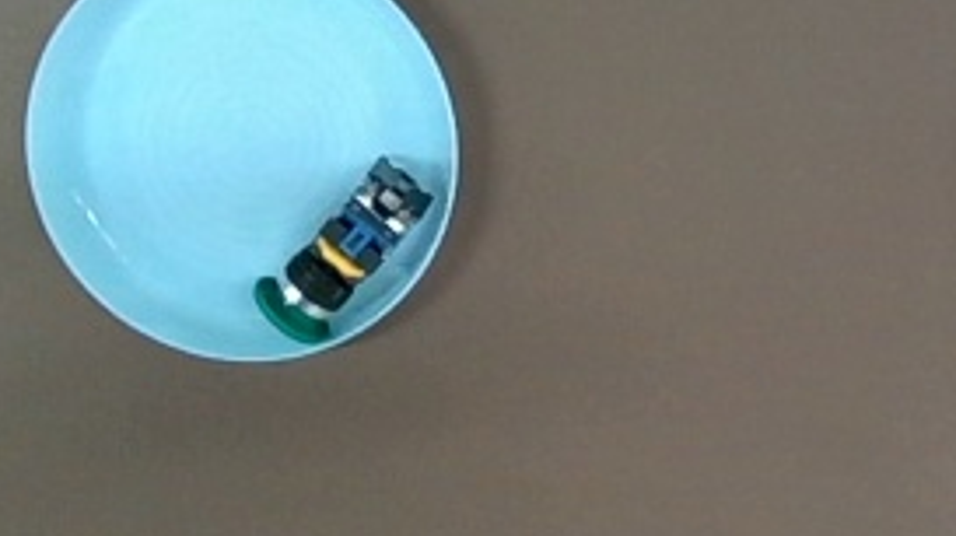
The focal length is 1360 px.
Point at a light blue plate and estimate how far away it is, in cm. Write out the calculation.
Position in the image: (218, 89)
Endpoints: (26, 147), (456, 147)
Size in the image = 456 − 26 = 430 px
True size ≈ 18.4 cm
Distance = focal length × true size / size in the image = 1360 × 18.4 / 430 = 58.2 cm
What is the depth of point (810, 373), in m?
0.596
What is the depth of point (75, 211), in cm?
58.5
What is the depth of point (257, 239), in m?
0.593
